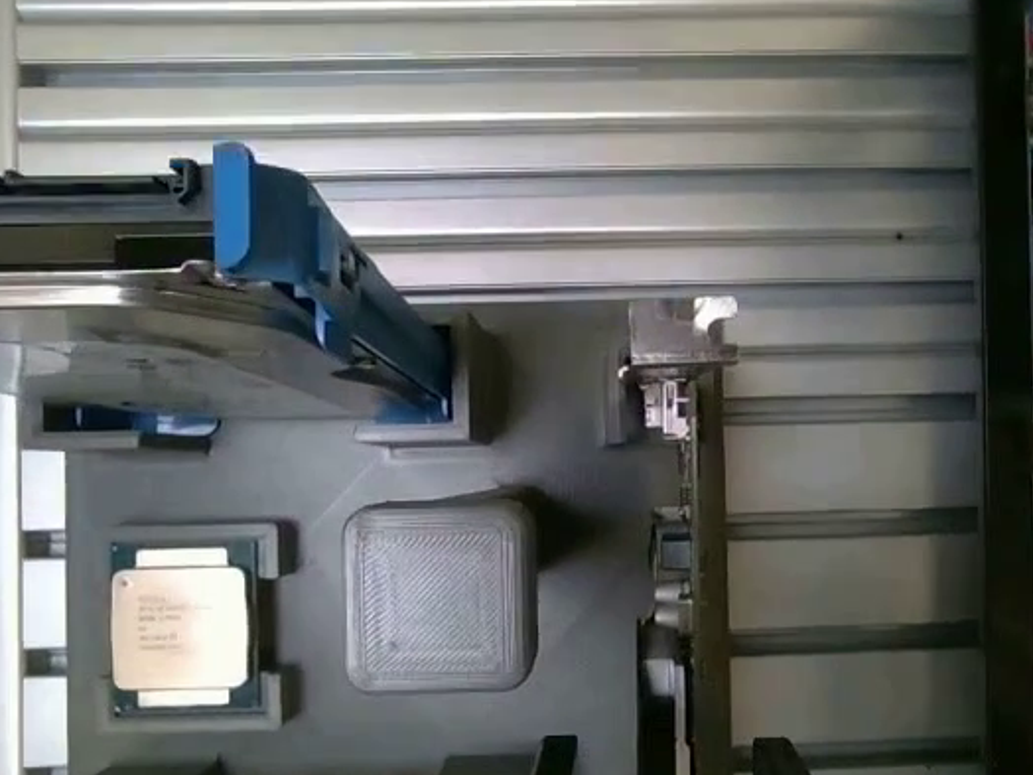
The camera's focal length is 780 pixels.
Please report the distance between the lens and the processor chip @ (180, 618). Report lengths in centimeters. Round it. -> 23 centimeters.
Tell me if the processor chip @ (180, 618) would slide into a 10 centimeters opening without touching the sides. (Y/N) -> Y.
